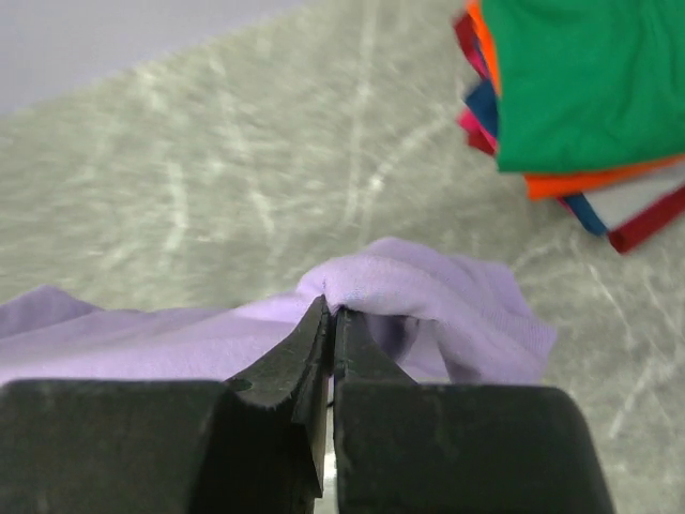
Looking through the camera, the spot at pixel (628, 367) is about 38.7 cm away.
Between the spot at pixel (439, 55) and the spot at pixel (169, 149), the one that lies farther from the camera is the spot at pixel (169, 149).
The spot at pixel (337, 59) appears at a camera distance of 52.9 cm.
Seen from the camera, the spot at pixel (306, 248) lies at a depth of 49.7 cm.
The distance of the spot at pixel (306, 248) from the spot at pixel (628, 367) is about 34.8 cm.
Relative to the camera, the spot at pixel (23, 48) sits at a depth of 57.4 cm.
